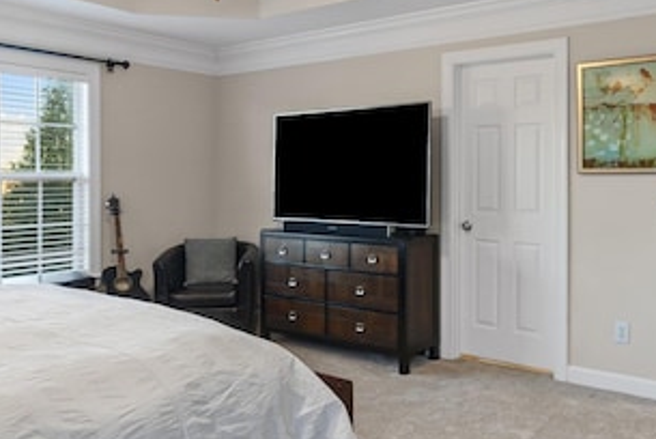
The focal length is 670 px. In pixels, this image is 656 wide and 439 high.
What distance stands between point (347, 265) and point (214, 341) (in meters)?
2.24

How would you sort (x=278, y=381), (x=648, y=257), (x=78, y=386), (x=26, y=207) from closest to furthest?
(x=78, y=386) → (x=278, y=381) → (x=648, y=257) → (x=26, y=207)

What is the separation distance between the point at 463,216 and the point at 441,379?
1.05 meters

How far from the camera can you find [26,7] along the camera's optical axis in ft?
14.1

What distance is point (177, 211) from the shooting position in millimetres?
5503

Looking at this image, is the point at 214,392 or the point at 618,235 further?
the point at 618,235

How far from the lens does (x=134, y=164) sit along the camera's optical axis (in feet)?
17.0

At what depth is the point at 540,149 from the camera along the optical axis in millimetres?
4067

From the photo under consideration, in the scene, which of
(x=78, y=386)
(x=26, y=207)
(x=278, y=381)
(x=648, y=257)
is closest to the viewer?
(x=78, y=386)

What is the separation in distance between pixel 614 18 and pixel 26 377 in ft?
11.1

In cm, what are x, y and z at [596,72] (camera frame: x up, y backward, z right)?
(86, -372, 157)

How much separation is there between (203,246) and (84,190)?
3.10 feet

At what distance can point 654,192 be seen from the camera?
3.61m

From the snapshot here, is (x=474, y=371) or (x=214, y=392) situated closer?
(x=214, y=392)

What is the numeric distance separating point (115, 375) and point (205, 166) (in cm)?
389

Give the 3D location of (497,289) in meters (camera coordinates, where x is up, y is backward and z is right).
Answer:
(-0.44, -4.33, 1.11)

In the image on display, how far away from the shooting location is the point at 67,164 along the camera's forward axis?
190 inches

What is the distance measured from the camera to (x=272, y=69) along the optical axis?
5334mm

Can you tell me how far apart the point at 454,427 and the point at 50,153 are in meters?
3.21

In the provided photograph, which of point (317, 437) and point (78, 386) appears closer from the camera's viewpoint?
point (78, 386)

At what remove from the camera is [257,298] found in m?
5.12

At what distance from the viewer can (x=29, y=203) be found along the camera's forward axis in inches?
182

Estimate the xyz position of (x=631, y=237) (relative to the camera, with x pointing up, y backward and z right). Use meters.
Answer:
(-0.10, -3.71, 1.73)
